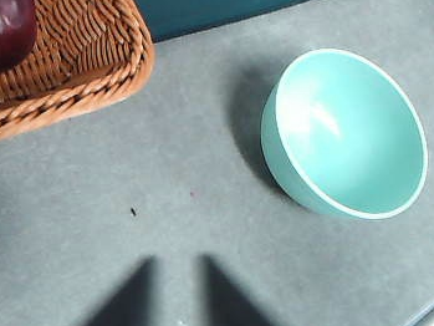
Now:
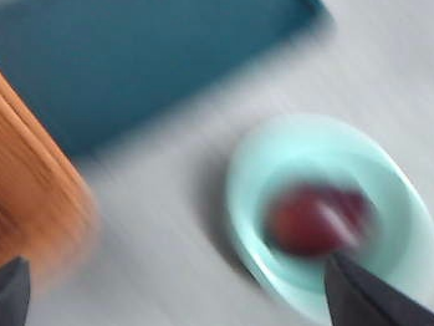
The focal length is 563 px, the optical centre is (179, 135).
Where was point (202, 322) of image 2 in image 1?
[219, 202]
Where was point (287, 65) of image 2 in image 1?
[323, 7]
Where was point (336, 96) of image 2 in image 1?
[360, 45]
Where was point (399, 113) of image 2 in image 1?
[410, 74]
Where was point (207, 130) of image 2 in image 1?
[246, 43]
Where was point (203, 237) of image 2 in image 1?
[230, 132]
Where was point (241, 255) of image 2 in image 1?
[261, 156]
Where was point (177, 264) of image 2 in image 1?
[205, 149]
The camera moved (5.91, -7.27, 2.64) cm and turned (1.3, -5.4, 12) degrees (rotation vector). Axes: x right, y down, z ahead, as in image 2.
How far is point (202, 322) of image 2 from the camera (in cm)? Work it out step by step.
In image 1: (219, 202)
Lens distortion: small
Corrected for the turn = (219, 202) rotated by (-1.3, 5.4, -12) degrees = (287, 200)
Parallax in y = 200 - 322 = -122 px
Pixels from centre = 200 - 135 = 65 px
Depth = (focal length * move down - pixels from centre * move ahead) / parallax = (563 * (-7.27) - 65 * 2.64) / (-122) = (-4093.01 - 171.6) / (-122) = -4264.61 / (-122) = 35.0 cm
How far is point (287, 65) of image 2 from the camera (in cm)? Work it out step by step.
In image 1: (323, 7)
Lens distortion: small
Corrected for the turn = (323, 7) rotated by (-1.3, 5.4, -12) degrees = (350, -16)
Parallax in y = -16 - 65 = -81 px
Pixels from centre = -16 - 135 = -151 px
Depth = (focal length * move down - pixels from centre * move ahead) / parallax = (563 * (-7.27) - (-151) * 2.64) / (-81) = (-4093.01 - (-398.64)) / (-81) = -3694.37 / (-81) = 45.6 cm
